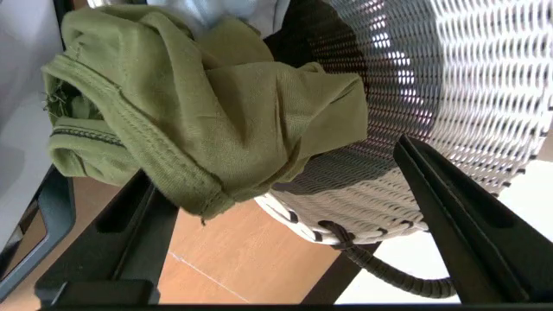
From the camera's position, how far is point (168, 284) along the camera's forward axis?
662 millimetres

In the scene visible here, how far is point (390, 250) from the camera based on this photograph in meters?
0.787

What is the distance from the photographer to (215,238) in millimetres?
681

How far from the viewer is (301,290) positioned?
820 millimetres

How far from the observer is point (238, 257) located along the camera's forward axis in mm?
715

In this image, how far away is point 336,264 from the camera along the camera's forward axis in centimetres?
84.2

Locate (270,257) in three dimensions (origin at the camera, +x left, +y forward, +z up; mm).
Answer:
(13, 754, -276)

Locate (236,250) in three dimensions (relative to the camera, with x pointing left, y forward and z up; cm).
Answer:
(9.7, 70.9, -24.0)

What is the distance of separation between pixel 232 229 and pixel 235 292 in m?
0.181

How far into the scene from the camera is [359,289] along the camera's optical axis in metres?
0.761

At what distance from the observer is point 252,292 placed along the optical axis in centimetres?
75.6

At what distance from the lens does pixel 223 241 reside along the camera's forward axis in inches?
27.23

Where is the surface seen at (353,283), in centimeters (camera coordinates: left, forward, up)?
(-22.0, 78.2, -35.9)

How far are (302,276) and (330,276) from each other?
87 millimetres
